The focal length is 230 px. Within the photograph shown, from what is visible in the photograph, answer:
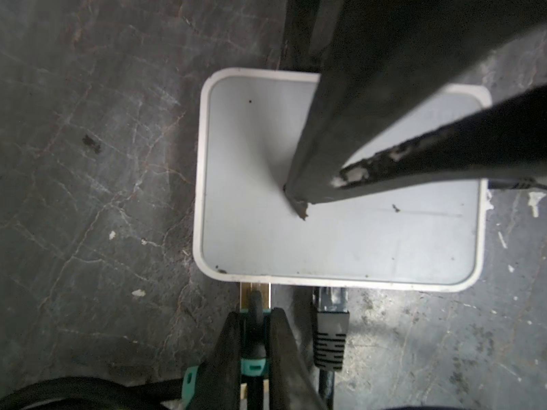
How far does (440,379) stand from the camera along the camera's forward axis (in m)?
0.12

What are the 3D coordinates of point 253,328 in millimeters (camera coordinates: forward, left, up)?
(87, 8, -43)

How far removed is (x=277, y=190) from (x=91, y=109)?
3.50 inches

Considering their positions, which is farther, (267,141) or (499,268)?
(499,268)

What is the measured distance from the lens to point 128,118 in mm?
95

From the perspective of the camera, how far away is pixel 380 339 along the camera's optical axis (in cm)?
11.1

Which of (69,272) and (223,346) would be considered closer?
(223,346)

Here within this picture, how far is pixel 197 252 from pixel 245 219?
0.02 m

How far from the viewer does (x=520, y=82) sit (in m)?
0.11

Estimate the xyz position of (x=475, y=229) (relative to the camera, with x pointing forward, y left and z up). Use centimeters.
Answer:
(9.1, -7.3, -0.8)

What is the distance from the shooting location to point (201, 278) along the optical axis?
3.99 inches

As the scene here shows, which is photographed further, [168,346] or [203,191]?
[168,346]

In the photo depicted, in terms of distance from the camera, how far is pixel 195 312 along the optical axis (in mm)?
102

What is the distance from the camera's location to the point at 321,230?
8.3cm

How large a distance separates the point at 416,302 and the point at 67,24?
7.65 inches

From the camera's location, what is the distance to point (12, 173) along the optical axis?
0.298 ft

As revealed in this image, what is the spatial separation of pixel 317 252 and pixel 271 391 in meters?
0.04

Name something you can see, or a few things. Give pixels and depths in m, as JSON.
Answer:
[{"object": "black plug", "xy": [329, 312], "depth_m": 0.093}, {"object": "switch", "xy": [337, 241], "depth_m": 0.085}]
